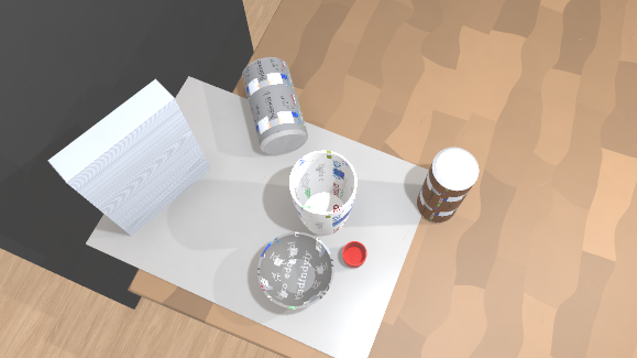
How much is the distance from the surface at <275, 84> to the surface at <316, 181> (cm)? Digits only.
14.2
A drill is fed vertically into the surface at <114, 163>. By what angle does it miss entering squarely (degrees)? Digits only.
90
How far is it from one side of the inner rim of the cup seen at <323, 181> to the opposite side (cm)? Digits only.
7.2
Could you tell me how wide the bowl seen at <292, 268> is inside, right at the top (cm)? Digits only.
8.6
